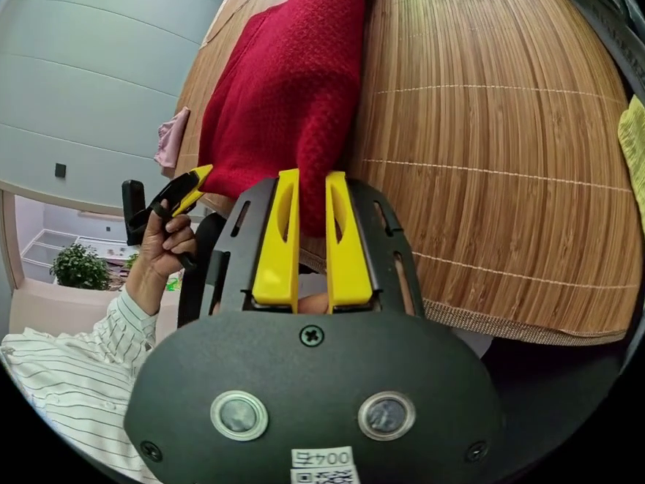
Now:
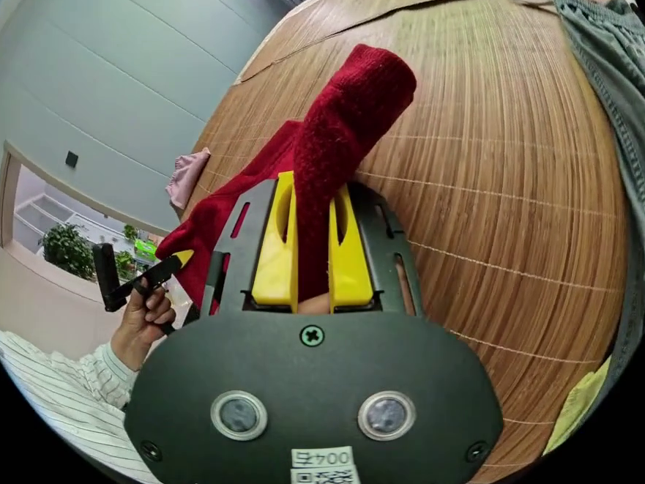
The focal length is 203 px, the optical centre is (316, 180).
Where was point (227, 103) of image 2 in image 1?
[197, 65]
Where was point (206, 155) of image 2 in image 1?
[186, 112]
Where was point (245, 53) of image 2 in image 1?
[206, 23]
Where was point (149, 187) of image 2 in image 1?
[139, 174]
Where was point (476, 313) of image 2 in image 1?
[446, 71]
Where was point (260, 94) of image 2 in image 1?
[226, 39]
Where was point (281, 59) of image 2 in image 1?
[241, 6]
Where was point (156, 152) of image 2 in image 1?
[138, 138]
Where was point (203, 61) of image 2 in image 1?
[166, 41]
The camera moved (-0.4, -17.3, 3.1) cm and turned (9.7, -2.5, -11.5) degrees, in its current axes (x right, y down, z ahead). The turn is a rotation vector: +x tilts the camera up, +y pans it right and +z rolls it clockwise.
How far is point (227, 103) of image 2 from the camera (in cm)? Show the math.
In image 1: (197, 65)
Lens distortion: too large to triangulate
Estimated depth ≈ 105.0 cm
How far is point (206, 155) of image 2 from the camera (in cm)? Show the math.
In image 1: (186, 112)
Lens distortion: too large to triangulate
Estimated depth ≈ 83.3 cm
